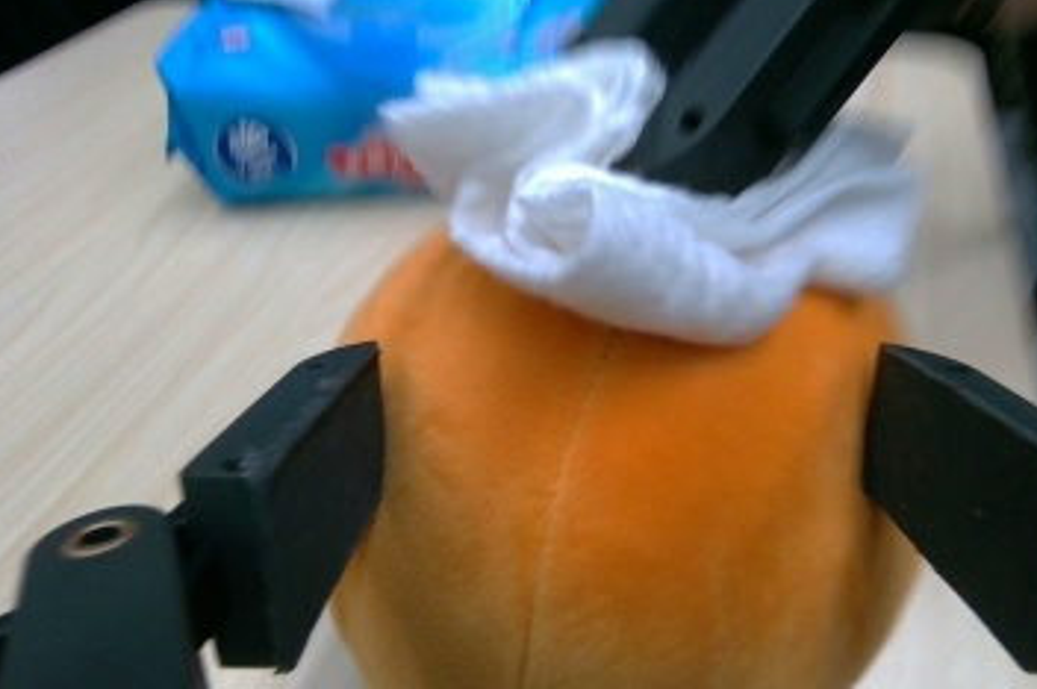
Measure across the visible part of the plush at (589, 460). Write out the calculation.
Actual size ≈ 6.4 cm
Endpoints: (387, 460), (858, 460)
Apparent size = 858 - 387 = 471 px
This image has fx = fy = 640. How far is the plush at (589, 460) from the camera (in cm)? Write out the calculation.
Distance = focal length * actual size / apparent size = 640 * 6.4 / 471 = 8.7 cm
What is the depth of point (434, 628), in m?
0.08
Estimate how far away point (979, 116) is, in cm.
31.3
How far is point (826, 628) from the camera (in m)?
0.09
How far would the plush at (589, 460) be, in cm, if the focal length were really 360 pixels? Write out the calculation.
Distance = focal length * actual size / apparent size = 360 * 6.4 / 471 = 4.9 cm
